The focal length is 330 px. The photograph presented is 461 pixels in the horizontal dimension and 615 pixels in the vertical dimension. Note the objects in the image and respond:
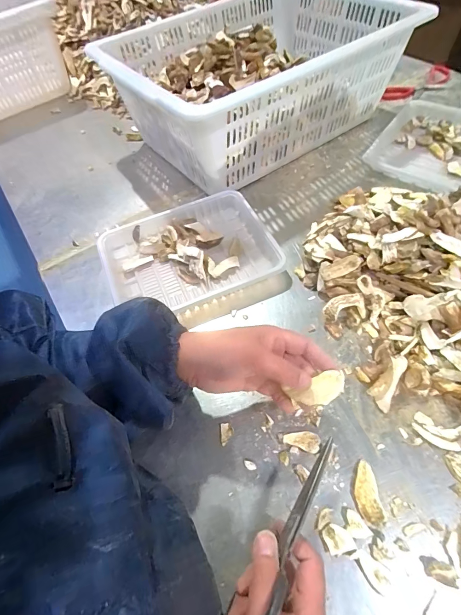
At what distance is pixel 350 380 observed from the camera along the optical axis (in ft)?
1.37

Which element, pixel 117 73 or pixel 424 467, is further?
pixel 117 73

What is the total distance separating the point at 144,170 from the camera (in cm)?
69.5

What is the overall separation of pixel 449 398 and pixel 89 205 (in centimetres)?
66.5

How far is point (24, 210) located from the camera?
657 mm

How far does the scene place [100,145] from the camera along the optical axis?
76.9cm

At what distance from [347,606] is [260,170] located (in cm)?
62.8

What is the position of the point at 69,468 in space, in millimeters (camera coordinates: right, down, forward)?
(-98, 98, 201)

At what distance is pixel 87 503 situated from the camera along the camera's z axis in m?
0.20

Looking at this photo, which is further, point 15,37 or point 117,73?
point 15,37

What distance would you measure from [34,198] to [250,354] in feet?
1.99

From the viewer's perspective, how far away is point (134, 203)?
64.5cm

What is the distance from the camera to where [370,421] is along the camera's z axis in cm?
39.0

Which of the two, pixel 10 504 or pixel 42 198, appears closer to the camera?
pixel 10 504

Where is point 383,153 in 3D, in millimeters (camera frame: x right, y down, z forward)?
(300, -302, 654)

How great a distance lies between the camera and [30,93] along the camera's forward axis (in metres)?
0.85

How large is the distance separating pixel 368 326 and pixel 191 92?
0.49m

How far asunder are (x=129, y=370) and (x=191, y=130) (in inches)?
14.26

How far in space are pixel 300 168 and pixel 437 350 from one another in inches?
16.76

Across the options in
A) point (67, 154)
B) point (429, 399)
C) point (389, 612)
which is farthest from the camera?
point (67, 154)

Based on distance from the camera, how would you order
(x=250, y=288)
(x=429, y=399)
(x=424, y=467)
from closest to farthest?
1. (x=424, y=467)
2. (x=429, y=399)
3. (x=250, y=288)

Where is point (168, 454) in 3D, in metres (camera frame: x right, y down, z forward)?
(-0.072, 0.169, 0.382)

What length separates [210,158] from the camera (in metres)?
0.54
